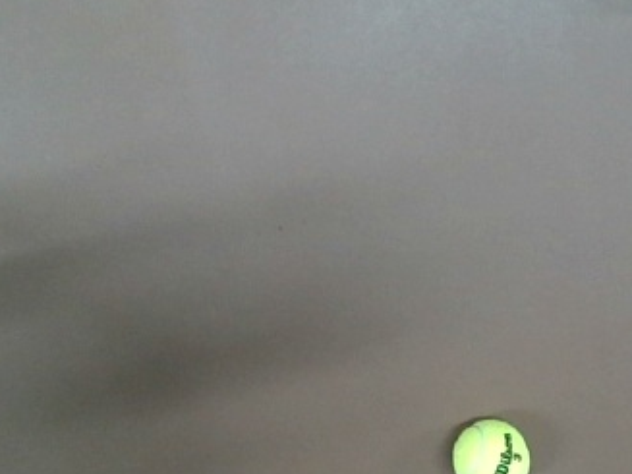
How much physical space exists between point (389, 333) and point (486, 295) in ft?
0.303

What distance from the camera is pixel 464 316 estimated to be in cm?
65.4

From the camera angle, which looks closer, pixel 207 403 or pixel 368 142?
pixel 368 142

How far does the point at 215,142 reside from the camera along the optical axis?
63.4 centimetres

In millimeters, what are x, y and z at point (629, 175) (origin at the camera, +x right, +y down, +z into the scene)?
(268, -53, 616)

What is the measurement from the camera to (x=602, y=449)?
2.213 ft

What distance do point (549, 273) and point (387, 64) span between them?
0.747 feet

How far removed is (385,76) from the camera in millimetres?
612

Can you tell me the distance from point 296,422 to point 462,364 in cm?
16.1

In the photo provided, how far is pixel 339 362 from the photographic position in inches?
26.42

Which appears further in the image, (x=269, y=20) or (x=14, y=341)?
(x=14, y=341)

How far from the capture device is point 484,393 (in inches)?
26.36

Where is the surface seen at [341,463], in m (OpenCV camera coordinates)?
(0.024, 0.212, 0.694)

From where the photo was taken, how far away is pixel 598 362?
656mm

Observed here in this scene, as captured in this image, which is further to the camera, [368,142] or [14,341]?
[14,341]

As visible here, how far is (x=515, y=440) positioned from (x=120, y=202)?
1.298ft

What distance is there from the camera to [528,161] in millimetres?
619

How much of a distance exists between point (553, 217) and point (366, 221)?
16.2cm

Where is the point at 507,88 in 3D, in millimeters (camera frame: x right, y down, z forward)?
(158, -123, 607)

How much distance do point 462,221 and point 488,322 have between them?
9.5cm

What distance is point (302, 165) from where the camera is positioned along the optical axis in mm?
633
